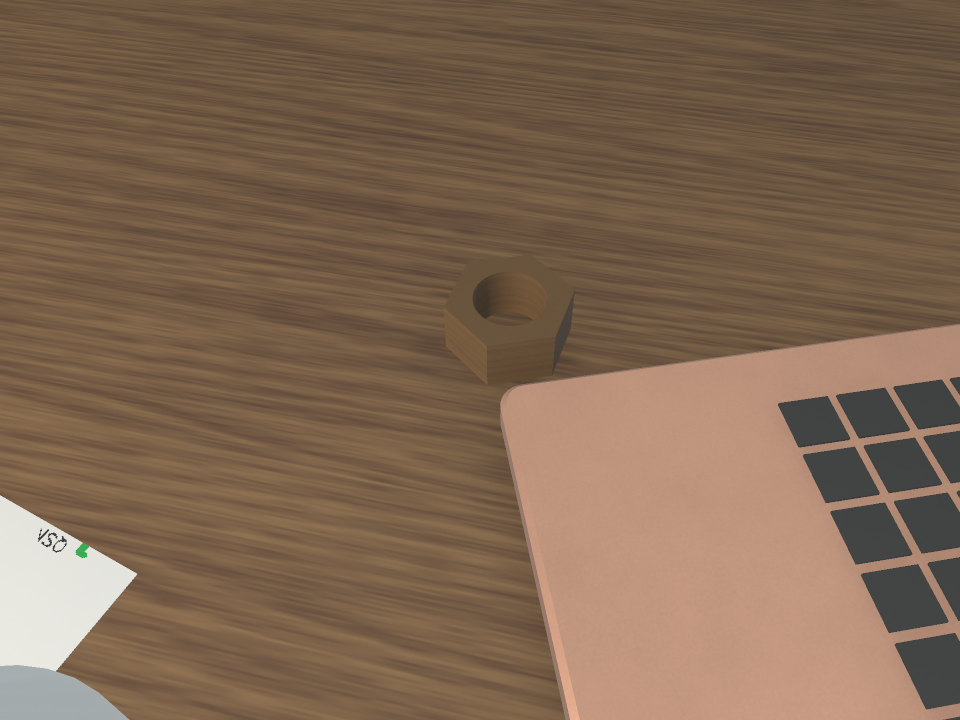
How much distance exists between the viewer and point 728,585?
22.0cm

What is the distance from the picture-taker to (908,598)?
21.7 cm

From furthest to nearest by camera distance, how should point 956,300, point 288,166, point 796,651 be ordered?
point 288,166
point 956,300
point 796,651

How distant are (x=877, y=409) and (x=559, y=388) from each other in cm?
9.7

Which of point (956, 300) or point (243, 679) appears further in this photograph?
point (956, 300)

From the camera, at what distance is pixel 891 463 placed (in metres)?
0.243

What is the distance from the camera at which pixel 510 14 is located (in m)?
0.432

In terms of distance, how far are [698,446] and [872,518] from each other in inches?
1.99

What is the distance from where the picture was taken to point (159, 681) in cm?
21.8

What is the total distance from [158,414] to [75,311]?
0.204 ft

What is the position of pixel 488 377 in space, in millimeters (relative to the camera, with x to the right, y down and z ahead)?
(3, 6, 275)

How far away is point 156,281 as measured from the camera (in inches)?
12.26

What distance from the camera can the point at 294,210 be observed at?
33.6 centimetres

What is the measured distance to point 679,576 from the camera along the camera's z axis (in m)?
0.222

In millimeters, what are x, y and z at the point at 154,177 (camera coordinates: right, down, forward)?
(-137, -77, 350)

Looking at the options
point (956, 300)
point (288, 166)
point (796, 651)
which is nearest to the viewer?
point (796, 651)

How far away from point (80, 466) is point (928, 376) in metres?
0.269

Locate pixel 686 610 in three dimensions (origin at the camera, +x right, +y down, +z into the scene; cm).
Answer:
(5.4, 6.5, 21.6)

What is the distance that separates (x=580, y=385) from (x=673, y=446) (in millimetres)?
35

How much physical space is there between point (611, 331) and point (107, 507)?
0.173 meters

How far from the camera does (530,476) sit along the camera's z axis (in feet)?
0.795

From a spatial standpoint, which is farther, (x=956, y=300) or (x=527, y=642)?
(x=956, y=300)
